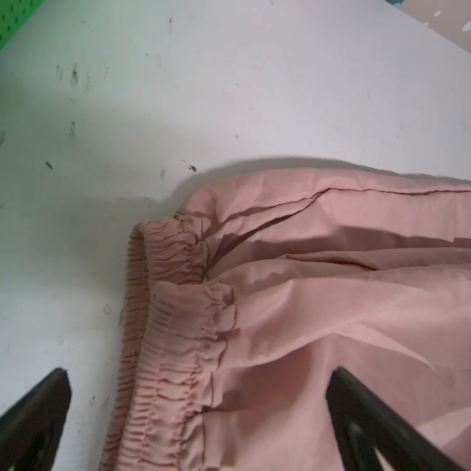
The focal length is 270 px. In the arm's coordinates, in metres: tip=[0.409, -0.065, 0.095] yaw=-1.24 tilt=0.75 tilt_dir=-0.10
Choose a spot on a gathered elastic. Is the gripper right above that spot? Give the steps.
Gathered elastic: at (168, 367)
Where the gripper would land: (157, 349)
Gap right in the picture ≈ 0.006 m
Gap up in the picture ≈ -0.010 m
Picture right, in the arm's axes = (cos(yaw), sin(yaw)) = (cos(-1.24), sin(-1.24)) = (0.325, -0.946)
Picture up, in the arm's axes = (-sin(yaw), cos(yaw)) = (0.946, 0.325)
Move = gap right · picture right + gap up · picture up = 0.006 · (0.325, -0.946) + (-0.010) · (0.946, 0.325) = (-0.008, -0.009) m
New position = tip + move = (0.409, -0.065) + (-0.008, -0.009) = (0.401, -0.074) m
Length of the move = √((-0.008)² + (-0.009)²) = 0.012 m
Lined up (within 0.02 m)? 0.012 < 0.02, so yes
